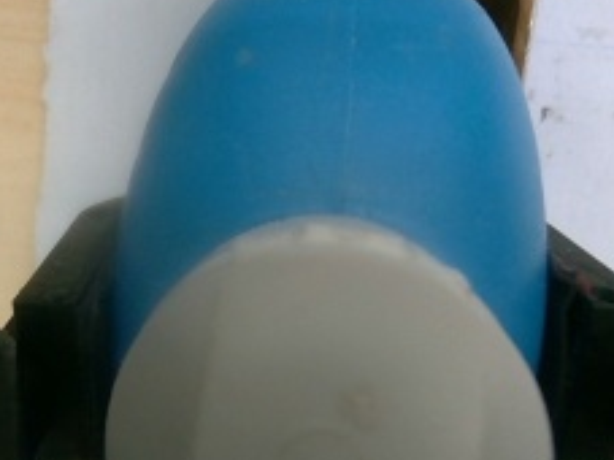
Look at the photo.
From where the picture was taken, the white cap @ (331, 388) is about six centimetres away.
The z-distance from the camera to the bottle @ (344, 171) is seven centimetres.
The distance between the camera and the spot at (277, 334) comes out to six centimetres.
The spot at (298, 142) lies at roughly seven centimetres from the camera.
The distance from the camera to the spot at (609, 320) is eight centimetres.
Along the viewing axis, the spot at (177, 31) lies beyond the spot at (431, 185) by twenty-seven centimetres.
